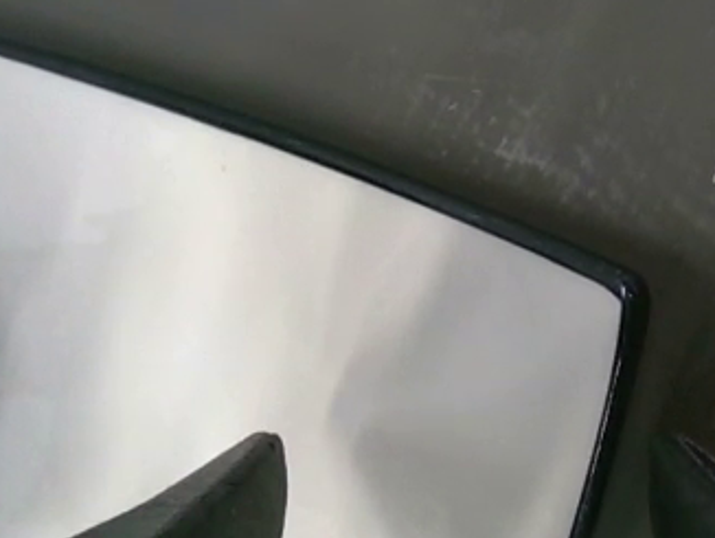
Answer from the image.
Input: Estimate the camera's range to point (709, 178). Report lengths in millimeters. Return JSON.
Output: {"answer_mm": 136}
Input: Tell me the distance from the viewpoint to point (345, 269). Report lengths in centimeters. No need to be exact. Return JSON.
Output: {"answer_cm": 16}
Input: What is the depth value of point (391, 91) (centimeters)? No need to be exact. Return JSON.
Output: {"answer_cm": 17}
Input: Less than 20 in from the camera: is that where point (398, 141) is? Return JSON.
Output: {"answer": true}
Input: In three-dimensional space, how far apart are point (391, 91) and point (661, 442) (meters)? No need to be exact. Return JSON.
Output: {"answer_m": 0.08}
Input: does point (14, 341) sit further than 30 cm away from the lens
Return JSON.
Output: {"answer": false}
